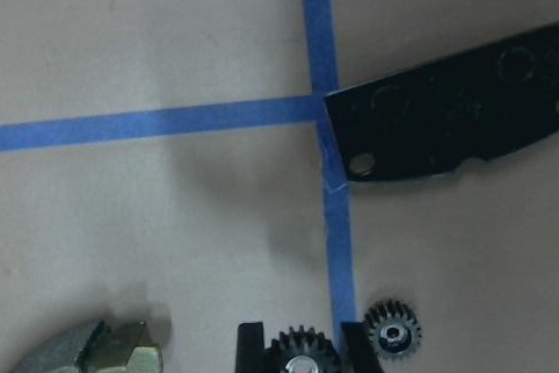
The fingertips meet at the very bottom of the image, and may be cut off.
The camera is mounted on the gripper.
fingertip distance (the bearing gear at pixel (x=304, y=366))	0.9 centimetres
